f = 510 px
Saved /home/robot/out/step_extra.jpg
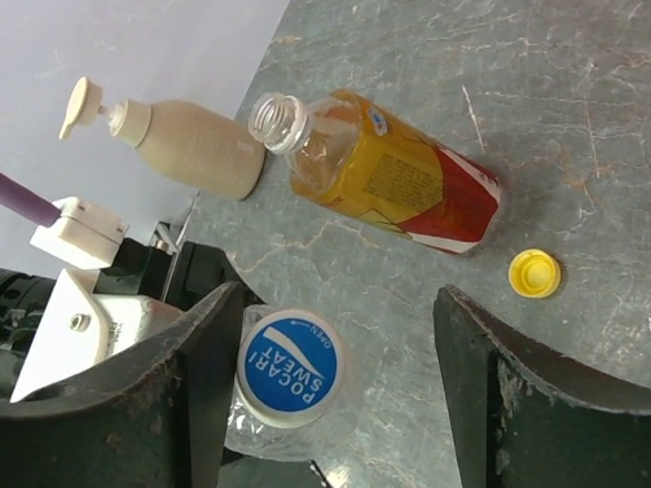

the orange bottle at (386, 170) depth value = 28.6 cm
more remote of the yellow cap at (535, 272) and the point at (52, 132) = The point at (52, 132)
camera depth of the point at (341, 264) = 46.4 cm
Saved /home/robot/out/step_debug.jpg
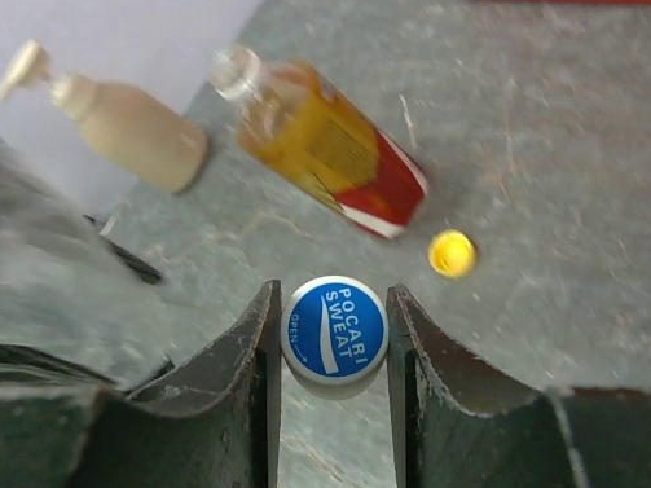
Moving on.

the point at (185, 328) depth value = 51.3 cm
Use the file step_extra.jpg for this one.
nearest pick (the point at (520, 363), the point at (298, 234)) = The point at (520, 363)
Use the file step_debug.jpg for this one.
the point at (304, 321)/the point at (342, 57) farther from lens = The point at (342, 57)
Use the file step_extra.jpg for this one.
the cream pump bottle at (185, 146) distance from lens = 53.7 cm
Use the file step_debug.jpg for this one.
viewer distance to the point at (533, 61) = 37.7 cm
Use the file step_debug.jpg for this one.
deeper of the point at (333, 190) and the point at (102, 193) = The point at (102, 193)
